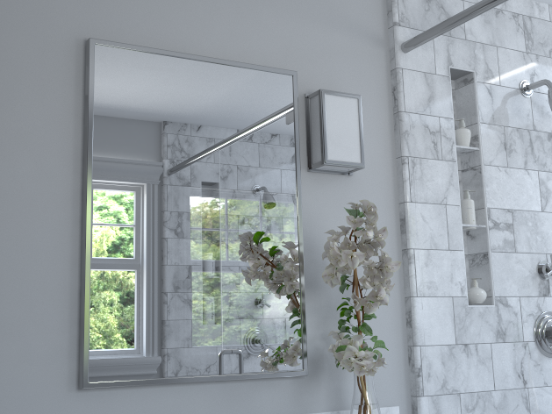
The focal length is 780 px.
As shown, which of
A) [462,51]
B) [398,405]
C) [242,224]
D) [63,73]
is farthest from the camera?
[462,51]

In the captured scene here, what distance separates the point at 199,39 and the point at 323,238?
0.75 meters

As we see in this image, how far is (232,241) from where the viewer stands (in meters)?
2.34

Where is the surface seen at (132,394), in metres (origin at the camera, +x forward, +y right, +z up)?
(2.15, -0.39, -0.51)

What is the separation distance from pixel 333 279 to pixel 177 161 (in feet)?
1.88

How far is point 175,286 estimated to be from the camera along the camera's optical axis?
7.32ft

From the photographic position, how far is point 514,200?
18.5ft

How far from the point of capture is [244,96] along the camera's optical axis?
8.02 ft

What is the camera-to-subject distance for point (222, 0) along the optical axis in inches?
98.0

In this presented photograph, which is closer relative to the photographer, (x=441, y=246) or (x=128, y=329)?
(x=128, y=329)

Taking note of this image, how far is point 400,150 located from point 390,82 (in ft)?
0.84

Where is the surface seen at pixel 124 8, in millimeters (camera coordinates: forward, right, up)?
(2317, -456, 597)

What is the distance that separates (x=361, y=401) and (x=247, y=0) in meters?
1.32

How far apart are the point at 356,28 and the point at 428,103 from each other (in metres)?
3.85

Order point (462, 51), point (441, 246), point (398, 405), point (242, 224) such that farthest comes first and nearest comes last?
point (462, 51)
point (441, 246)
point (398, 405)
point (242, 224)

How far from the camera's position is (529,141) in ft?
19.2

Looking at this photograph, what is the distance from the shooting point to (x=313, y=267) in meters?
2.50

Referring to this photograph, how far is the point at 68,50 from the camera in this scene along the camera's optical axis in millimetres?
2212

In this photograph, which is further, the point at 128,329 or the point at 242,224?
the point at 242,224

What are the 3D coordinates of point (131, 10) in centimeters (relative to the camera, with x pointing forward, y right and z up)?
(233, -44, 59)

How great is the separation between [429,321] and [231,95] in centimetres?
349

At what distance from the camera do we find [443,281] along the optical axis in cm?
557

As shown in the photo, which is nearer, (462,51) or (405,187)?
(405,187)
